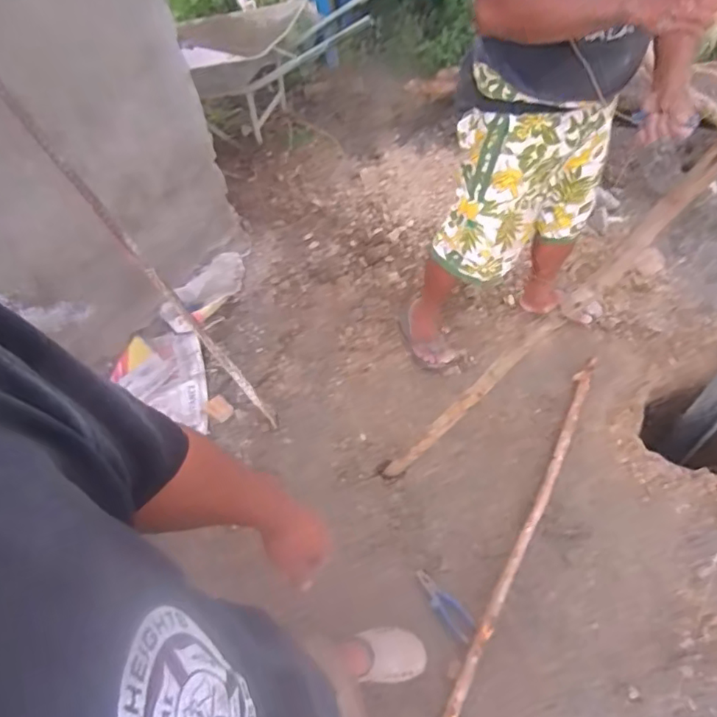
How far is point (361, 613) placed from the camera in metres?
1.382

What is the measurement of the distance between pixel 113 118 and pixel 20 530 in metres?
1.718

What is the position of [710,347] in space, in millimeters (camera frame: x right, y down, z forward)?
(1013, -31, 1602)

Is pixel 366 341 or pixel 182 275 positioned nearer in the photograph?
pixel 366 341

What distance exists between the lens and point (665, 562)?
51.90 inches

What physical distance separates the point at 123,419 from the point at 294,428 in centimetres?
146.0

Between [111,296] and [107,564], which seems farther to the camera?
[111,296]

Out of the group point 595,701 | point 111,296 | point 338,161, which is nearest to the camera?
point 595,701

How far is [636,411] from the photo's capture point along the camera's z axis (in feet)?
5.128

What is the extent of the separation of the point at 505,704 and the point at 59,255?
164.6cm

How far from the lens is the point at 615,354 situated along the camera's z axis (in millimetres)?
1669

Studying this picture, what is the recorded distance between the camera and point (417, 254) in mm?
2090

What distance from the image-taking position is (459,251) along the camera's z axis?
1.424m

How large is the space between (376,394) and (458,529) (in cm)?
51.7

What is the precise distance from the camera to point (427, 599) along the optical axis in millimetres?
1370

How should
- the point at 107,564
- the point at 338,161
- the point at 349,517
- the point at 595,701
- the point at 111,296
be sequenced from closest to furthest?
the point at 107,564 < the point at 595,701 < the point at 349,517 < the point at 111,296 < the point at 338,161

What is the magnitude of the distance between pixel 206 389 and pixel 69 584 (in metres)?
1.775

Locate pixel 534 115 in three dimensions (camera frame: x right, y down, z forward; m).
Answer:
(0.356, -0.494, 1.127)

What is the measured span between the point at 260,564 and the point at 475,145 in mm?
1197

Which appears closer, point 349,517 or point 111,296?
point 349,517

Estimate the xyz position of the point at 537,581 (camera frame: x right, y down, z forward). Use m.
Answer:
(0.439, 0.547, 1.361)

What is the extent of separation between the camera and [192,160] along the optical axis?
1.865 meters

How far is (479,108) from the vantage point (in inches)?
46.20
